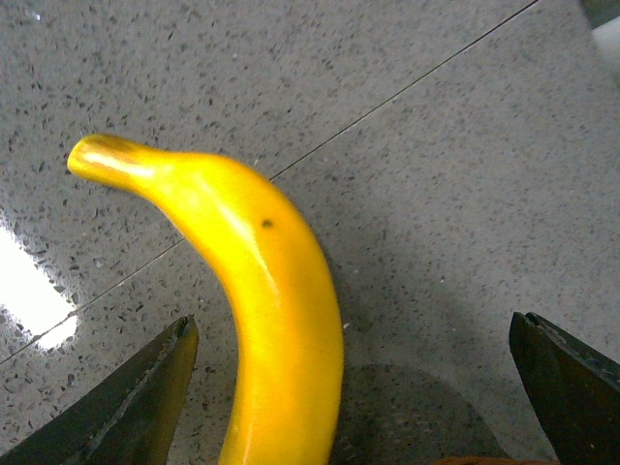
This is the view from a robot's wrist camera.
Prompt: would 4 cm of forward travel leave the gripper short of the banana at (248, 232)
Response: nope

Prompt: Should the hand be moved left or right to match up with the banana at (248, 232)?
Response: left

